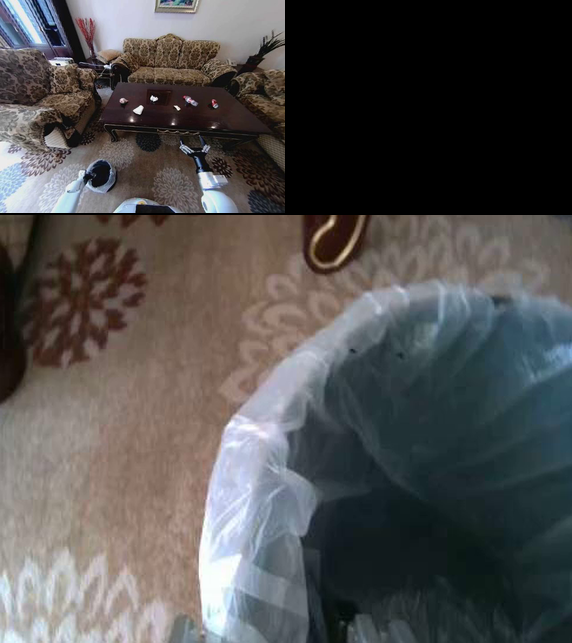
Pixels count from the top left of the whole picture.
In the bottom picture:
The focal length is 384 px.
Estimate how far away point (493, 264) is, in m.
0.515
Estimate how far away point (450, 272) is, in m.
0.526
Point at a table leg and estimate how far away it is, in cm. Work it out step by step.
Location: (335, 229)
Edge pixels: (303, 236), (364, 236)
Size in pixels = 364 − 303 = 61 px
Physical size ≈ 8.8 cm
Depth = focal length × physical size ÷ size in pixels = 384 × 8.8 ÷ 61 = 55.4 cm
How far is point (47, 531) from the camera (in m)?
0.489
